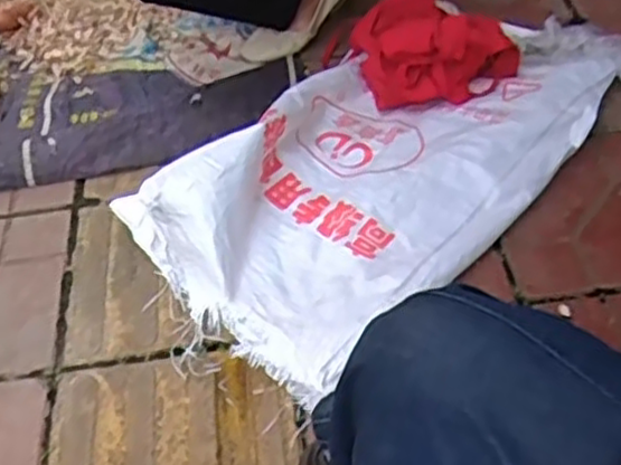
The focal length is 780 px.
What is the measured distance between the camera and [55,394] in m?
0.963

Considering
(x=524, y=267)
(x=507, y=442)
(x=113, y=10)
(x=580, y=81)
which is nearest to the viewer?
(x=507, y=442)

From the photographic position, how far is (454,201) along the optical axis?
1.112 meters

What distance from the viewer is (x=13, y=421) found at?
3.086ft

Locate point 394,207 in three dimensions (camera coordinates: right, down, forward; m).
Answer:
(0.118, -0.035, 1.098)

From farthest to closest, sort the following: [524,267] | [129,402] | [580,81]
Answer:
[580,81]
[524,267]
[129,402]

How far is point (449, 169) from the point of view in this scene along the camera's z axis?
44.23 inches

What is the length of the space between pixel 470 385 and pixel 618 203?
2.839ft

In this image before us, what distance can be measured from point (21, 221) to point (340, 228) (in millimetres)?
488

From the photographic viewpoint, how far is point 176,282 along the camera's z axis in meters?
1.059

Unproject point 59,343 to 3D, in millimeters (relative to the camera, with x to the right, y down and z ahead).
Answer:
(-326, 145, 1012)

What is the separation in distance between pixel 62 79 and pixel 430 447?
47.03 inches

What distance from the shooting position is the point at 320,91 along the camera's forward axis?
125.0 centimetres

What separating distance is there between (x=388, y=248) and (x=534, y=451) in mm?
696

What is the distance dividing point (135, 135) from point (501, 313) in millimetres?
929

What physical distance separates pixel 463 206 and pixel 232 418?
44.6 cm

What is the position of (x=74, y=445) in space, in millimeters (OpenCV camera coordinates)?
(-277, 250, 913)

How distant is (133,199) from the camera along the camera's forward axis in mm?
1110

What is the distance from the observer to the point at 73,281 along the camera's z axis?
3.559ft

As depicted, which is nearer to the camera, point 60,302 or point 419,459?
point 419,459

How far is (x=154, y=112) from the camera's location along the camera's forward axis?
49.64 inches

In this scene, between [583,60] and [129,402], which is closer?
[129,402]

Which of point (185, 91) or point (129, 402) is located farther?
point (185, 91)
